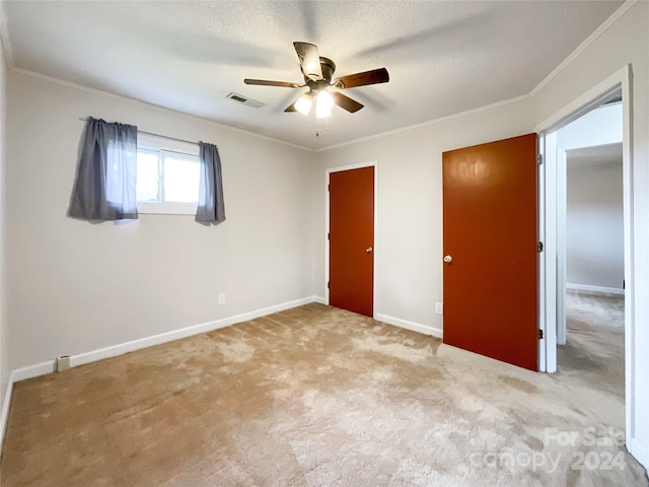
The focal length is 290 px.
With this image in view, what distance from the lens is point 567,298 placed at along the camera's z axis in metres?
5.07

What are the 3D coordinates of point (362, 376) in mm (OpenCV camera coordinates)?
(316, 1108, 2371)

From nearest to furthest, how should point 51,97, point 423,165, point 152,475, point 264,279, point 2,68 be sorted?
point 152,475, point 2,68, point 51,97, point 423,165, point 264,279

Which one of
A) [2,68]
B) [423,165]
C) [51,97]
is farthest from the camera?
[423,165]

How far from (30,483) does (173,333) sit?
1.77 meters

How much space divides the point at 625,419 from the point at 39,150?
15.2 feet

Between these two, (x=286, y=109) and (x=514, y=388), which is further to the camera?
(x=286, y=109)

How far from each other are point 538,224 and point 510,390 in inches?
53.5

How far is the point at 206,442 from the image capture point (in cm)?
164

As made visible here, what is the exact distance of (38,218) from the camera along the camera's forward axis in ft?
7.66

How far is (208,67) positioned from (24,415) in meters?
2.69

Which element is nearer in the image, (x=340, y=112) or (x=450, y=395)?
(x=450, y=395)

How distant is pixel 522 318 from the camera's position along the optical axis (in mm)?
2527

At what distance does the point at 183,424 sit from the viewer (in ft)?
5.89

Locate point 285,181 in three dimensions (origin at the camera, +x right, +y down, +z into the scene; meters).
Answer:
(-0.58, -0.93, 4.23)

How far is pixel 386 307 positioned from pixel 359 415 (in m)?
1.98

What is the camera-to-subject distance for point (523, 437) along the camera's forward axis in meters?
1.67

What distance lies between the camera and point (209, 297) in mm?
3418

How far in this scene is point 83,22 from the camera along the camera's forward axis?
5.58ft

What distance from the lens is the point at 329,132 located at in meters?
3.70

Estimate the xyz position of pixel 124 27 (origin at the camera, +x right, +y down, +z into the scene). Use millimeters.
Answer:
(-1222, -1315, 1742)

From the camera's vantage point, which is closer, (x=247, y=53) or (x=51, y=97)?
(x=247, y=53)

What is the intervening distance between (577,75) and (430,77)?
0.97m
